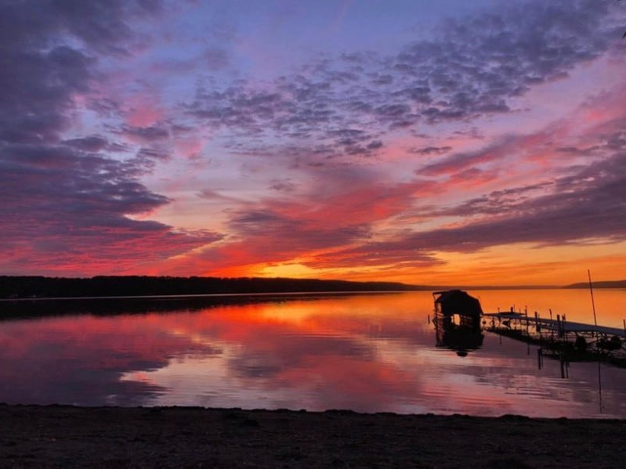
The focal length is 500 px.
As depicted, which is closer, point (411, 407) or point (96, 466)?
point (96, 466)

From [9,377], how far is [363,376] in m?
24.3

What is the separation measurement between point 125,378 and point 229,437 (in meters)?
21.0

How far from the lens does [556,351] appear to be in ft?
158

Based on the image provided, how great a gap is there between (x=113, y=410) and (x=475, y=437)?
46.0ft

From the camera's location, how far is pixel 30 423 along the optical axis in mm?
16880

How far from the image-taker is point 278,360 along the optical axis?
131 feet

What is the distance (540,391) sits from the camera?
27.9m

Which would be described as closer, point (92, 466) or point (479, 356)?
point (92, 466)

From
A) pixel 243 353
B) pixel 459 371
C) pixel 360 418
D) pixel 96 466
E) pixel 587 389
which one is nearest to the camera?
pixel 96 466

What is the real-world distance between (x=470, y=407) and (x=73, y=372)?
27.5 meters

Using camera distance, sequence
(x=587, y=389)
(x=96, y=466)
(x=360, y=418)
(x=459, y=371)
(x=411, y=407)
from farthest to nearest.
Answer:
(x=459, y=371) > (x=587, y=389) > (x=411, y=407) > (x=360, y=418) > (x=96, y=466)

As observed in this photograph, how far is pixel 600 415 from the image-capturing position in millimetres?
21980

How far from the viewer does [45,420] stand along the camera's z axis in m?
17.8

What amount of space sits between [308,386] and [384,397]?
5184 millimetres

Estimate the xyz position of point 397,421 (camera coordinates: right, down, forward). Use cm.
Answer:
(302, 668, 1771)

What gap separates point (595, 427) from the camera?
54.1 ft

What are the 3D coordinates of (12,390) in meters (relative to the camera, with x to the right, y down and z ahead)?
(-17.63, 9.14, 29.31)

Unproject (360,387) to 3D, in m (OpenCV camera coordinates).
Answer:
(2.73, 8.90, 28.79)

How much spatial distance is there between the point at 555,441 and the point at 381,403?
11.3m

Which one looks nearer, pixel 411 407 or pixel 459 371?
pixel 411 407

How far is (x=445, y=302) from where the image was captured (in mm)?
72642

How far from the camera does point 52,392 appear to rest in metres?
28.3
